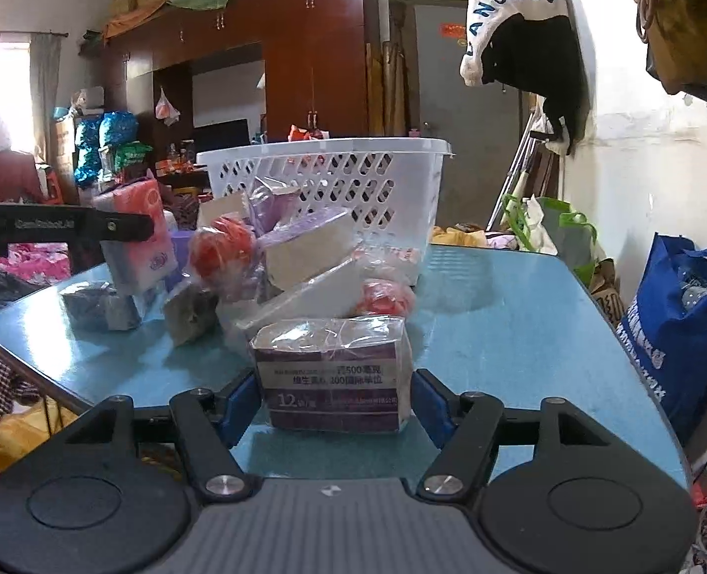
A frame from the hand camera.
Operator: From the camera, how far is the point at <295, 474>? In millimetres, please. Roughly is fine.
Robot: Roughly 135 millimeters.
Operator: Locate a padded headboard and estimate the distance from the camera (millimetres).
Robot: I don't see any padded headboard in this image.
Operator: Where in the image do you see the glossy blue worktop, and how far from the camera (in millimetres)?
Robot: <515, 334>, 236 millimeters
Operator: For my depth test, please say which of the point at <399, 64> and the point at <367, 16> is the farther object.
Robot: That would be the point at <399, 64>.
